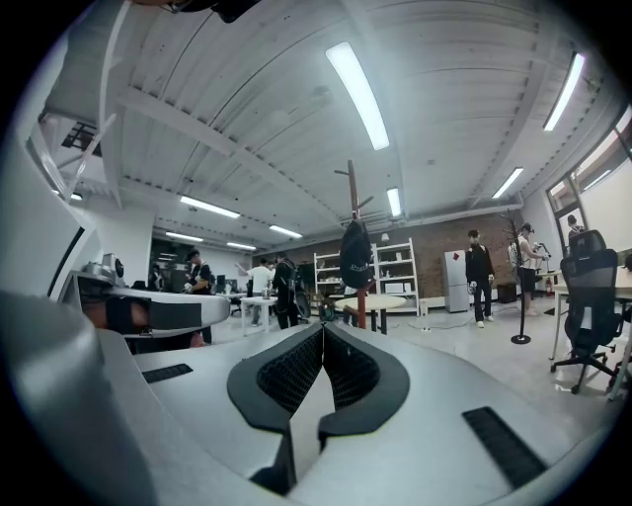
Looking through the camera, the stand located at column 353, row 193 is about 28 inches away.
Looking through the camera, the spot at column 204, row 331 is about 68 inches away.
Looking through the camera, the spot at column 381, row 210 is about 150 inches away.
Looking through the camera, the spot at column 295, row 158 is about 80 inches away.
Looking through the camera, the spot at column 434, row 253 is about 136 inches away.
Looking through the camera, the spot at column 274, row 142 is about 67 inches away.
